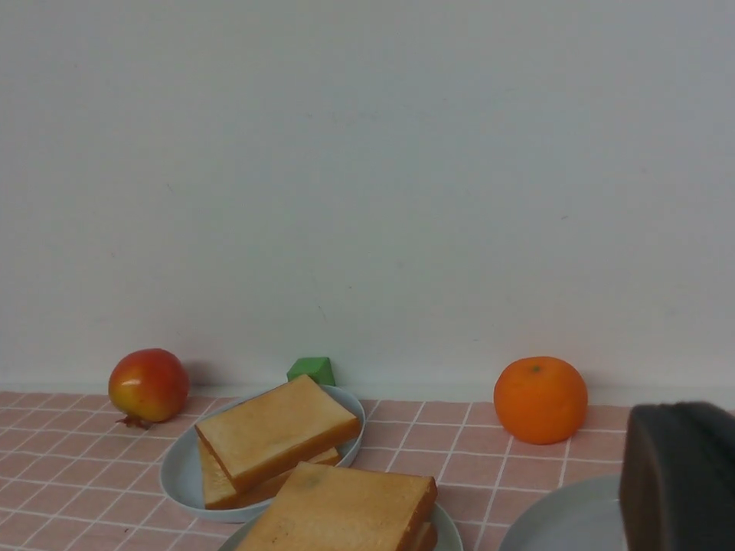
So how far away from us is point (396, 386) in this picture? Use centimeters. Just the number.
71.1
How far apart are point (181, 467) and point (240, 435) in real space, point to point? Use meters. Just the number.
0.073
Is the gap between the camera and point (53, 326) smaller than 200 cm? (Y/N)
Y.
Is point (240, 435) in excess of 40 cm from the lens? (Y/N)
Y.
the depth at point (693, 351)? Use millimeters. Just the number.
581
